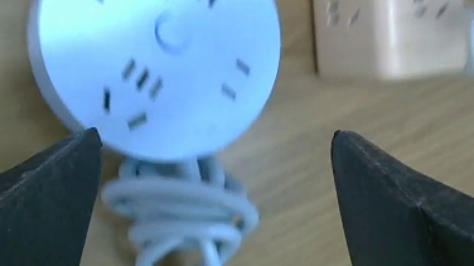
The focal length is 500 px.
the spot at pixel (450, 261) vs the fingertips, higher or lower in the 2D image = lower
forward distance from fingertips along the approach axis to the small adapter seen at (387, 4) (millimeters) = 84
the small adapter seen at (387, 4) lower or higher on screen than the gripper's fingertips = higher
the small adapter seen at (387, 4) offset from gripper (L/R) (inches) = right: 2.9
